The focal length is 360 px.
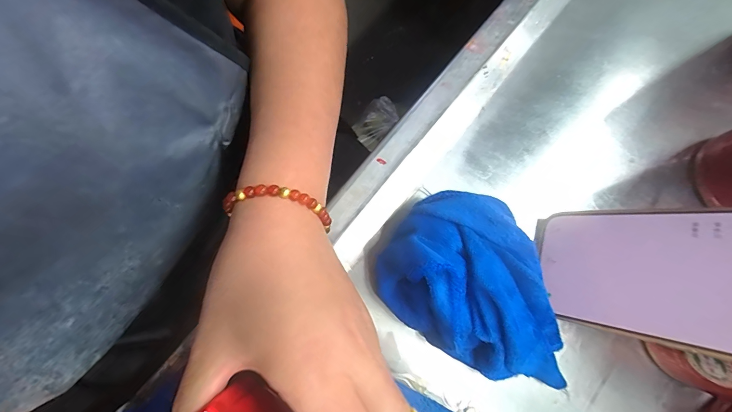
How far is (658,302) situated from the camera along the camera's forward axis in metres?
0.194

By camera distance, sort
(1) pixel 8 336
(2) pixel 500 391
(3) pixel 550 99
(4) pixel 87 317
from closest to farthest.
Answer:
(1) pixel 8 336
(4) pixel 87 317
(2) pixel 500 391
(3) pixel 550 99

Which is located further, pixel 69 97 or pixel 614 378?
pixel 614 378

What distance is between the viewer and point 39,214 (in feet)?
0.530

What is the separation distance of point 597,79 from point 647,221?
5.76 inches

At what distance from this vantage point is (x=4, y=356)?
17.9cm

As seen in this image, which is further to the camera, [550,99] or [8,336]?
[550,99]

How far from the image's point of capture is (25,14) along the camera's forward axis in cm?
12.9

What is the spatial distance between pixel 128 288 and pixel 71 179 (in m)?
0.083

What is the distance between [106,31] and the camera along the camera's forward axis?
0.500ft

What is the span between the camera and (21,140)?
0.470 ft

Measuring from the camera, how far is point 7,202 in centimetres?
15.1

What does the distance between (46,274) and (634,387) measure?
375 millimetres

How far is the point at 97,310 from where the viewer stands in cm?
21.1

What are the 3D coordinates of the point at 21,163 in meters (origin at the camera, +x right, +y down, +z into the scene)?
(-0.143, -0.017, 0.147)

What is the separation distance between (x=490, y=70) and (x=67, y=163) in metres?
0.291

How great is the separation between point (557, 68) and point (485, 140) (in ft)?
0.320

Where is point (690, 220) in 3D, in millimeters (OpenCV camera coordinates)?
(176, 8, 193)

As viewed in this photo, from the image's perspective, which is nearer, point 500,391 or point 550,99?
point 500,391

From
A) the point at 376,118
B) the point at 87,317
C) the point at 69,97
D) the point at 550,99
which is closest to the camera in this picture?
the point at 69,97

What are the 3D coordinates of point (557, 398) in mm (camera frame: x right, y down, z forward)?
(135, 136, 251)

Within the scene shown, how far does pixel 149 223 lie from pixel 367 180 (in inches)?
5.70

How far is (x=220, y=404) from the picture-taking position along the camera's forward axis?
0.170 metres
